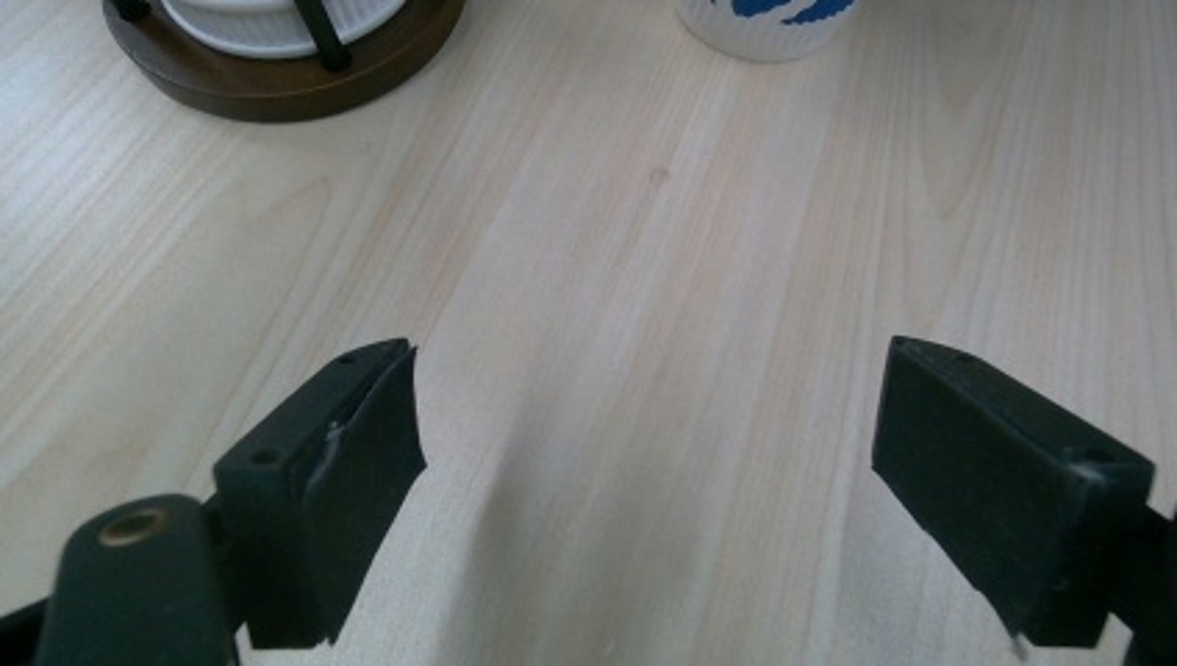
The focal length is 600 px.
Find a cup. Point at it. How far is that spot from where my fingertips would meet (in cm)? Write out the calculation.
Where the fingertips would meet: at (640, 373), depth ≈ 11.4 cm
Cup: at (767, 31), depth ≈ 18.7 cm
Ahead = object depth - fingertip depth = 18.7 - 11.4 = 7.3 cm
Right of the fingertips ≈ 4.6 cm
Down from the fingertips ≈ -10.2 cm
Distance = sqrt(ahead^2 + right^2 + down^2) = sqrt(7.3^2 + 4.6^2 + (-10.2)^2) = 13.4 cm
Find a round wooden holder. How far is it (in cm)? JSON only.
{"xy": [267, 90], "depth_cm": 16.7}
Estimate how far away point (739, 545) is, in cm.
13.5
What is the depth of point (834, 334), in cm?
15.6
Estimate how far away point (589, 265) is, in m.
0.161
